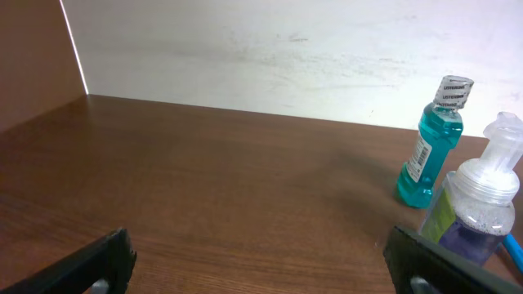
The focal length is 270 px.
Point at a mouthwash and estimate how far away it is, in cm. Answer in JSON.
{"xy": [440, 126], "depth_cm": 31.3}
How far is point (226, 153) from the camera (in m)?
0.475
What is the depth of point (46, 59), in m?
0.570
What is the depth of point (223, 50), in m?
0.579
